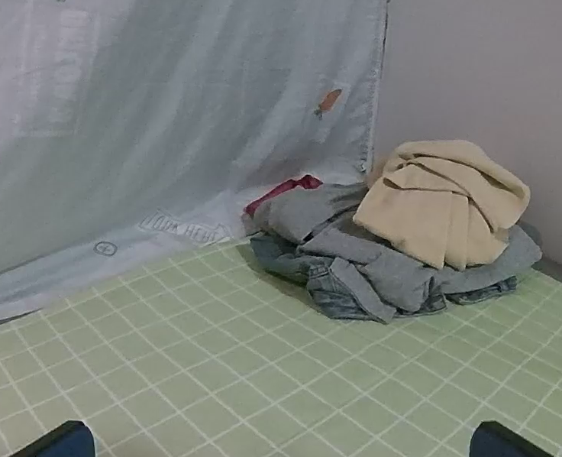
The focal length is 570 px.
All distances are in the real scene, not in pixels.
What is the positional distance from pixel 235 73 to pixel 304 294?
1.025 ft

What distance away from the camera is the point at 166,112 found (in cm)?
69.8

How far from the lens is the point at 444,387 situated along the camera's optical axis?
54.4 centimetres

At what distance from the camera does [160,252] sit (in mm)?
766

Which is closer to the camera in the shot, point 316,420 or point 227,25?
point 316,420

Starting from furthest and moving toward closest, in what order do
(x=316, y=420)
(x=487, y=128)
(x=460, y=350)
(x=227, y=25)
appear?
(x=487, y=128)
(x=227, y=25)
(x=460, y=350)
(x=316, y=420)

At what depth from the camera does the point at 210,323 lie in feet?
2.080

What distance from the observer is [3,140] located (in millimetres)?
539

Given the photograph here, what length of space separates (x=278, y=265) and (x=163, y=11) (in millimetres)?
343

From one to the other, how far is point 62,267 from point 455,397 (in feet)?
1.582

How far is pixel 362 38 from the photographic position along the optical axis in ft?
2.984

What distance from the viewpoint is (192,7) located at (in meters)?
0.666

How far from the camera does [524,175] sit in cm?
81.4

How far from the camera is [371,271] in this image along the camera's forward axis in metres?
0.664

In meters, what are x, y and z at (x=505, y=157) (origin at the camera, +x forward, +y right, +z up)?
(0.835, 0.346, 0.114)

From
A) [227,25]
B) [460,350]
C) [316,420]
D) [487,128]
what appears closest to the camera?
[316,420]

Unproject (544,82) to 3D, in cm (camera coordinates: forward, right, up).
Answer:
(75.0, 38.0, 21.9)

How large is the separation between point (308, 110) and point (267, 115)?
3.32 inches

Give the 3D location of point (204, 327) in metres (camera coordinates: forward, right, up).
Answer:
(0.625, -0.085, -0.109)

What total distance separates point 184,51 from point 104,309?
328 mm

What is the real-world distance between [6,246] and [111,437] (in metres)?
0.268

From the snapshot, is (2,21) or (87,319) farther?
(87,319)

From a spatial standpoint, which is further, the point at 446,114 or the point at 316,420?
the point at 446,114
